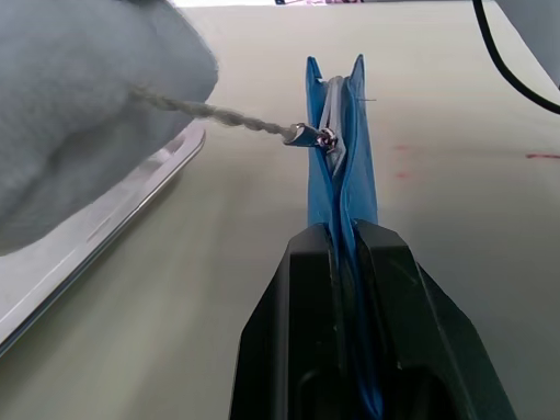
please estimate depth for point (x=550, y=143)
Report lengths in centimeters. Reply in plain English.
From the lens, point (x=550, y=143) is about 27.3 centimeters away.
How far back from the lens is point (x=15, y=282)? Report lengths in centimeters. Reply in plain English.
Looking through the camera, point (x=15, y=282) is about 20.9 centimeters away.
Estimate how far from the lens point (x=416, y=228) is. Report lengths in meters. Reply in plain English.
Along the camera's viewing axis, point (x=416, y=228) is 0.220 meters out.
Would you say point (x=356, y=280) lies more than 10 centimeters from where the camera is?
Nope.
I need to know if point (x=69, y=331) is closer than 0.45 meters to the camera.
Yep.
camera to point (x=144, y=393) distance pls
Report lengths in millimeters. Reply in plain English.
Point (x=144, y=393) is at a depth of 163 millimeters.
